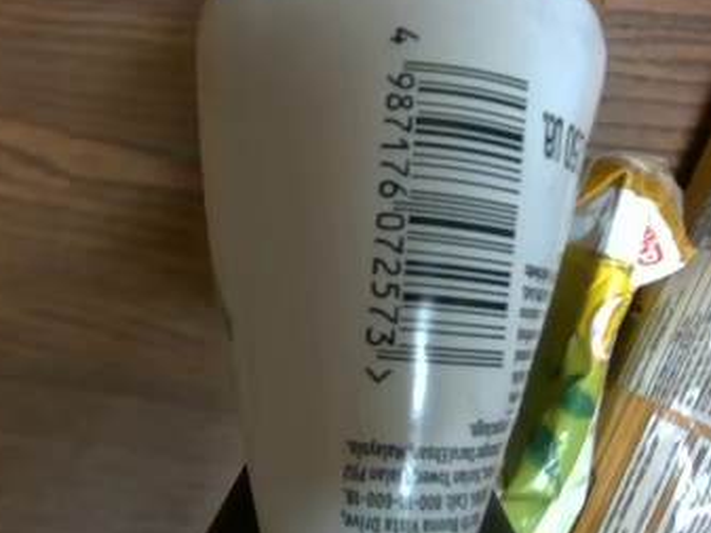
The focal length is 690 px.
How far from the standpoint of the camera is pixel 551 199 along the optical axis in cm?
6.4

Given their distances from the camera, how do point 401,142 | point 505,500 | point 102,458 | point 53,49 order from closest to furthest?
point 401,142 → point 505,500 → point 53,49 → point 102,458

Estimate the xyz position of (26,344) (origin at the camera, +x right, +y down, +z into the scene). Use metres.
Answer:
(-0.103, 0.024, 0.212)

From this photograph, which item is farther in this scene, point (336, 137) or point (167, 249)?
point (167, 249)

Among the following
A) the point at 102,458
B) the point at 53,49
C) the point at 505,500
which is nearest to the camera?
the point at 505,500

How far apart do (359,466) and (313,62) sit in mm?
35

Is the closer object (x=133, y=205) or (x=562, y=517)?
(x=562, y=517)

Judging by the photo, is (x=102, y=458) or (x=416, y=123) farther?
(x=102, y=458)

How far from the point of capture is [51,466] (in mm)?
219

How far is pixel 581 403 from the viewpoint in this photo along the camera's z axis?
0.546 ft

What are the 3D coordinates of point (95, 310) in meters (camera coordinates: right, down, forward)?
(-0.081, 0.014, 0.213)

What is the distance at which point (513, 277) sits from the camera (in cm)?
6.1

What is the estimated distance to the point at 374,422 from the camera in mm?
59

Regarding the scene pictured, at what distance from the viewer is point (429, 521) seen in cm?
6.1

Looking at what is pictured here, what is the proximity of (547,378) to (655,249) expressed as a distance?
0.139 ft

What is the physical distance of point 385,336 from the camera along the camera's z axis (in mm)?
58

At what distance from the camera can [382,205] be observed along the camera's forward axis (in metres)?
0.057

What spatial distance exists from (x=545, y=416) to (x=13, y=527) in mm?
173

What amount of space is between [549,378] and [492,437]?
0.112 metres

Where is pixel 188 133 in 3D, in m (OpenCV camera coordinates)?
(-0.051, -0.040, 0.206)

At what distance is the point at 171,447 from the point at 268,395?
174 millimetres

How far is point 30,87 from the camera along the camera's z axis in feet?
0.657

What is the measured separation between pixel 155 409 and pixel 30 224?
70mm
